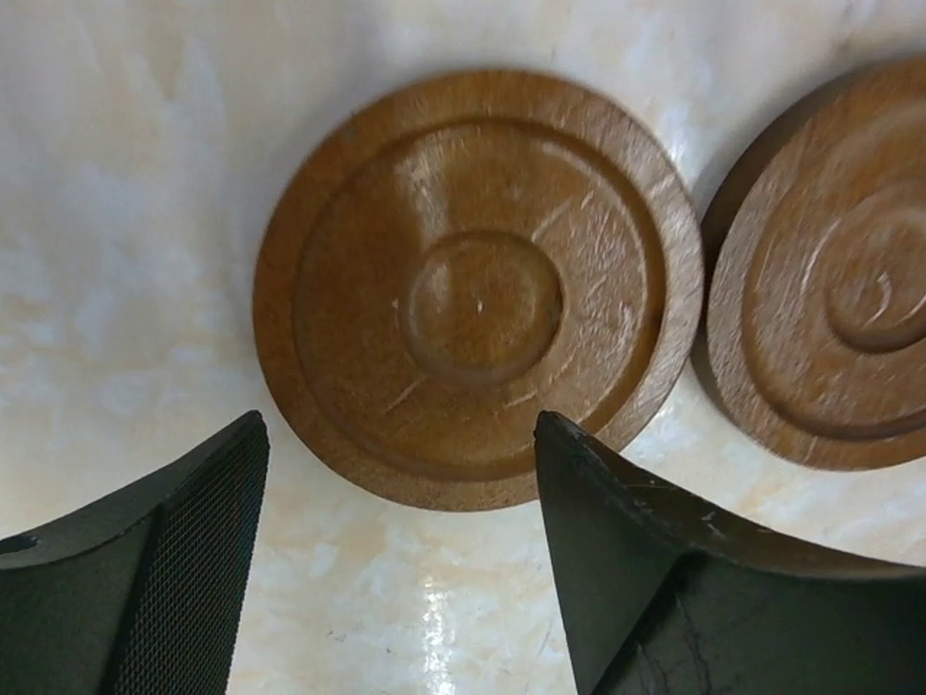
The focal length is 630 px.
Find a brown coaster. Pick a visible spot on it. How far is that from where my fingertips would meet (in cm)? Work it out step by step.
Where the fingertips would meet: at (401, 429), depth ≈ 14.9 cm
Brown coaster: at (478, 281), depth ≈ 15.2 cm
Forward = object depth − fingertip depth = 15.2 − 14.9 = 0.3 cm
Right of the fingertips ≈ 1.9 cm
Down from the fingertips ≈ -3.5 cm
Total distance = √(forward² + right² + down²) = √(0.3² + 1.9² + (-3.5)²) = 4.0 cm
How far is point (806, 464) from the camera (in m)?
0.177
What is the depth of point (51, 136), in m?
0.137
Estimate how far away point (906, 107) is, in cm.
14.4
